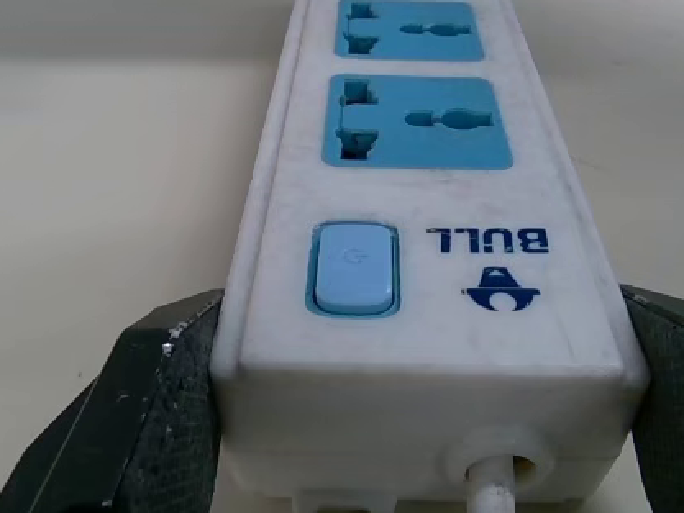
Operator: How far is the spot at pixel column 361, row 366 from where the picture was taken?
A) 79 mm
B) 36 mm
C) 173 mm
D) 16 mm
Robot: A) 79 mm
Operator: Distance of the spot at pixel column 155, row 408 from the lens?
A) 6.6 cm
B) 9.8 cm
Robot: A) 6.6 cm
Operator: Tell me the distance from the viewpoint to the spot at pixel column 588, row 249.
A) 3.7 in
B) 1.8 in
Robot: A) 3.7 in
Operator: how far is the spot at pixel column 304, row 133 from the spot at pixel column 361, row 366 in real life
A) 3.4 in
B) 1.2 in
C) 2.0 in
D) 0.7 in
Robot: C) 2.0 in
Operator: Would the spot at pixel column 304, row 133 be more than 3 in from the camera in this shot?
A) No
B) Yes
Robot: B) Yes
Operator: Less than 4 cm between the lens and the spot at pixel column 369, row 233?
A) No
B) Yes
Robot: A) No
